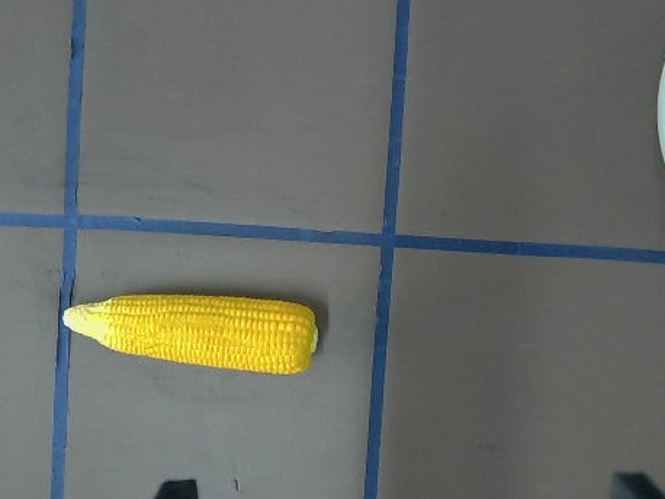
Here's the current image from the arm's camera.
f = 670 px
How far from the camera would you say point (x=314, y=350) is? 47.9 cm
Distance of point (x=128, y=464) from camera < 20 cm? No
How much distance lies between point (x=128, y=464) and point (x=511, y=125), point to point? 38.8 cm
Estimate the camera's range to point (x=160, y=5). 50.1 cm
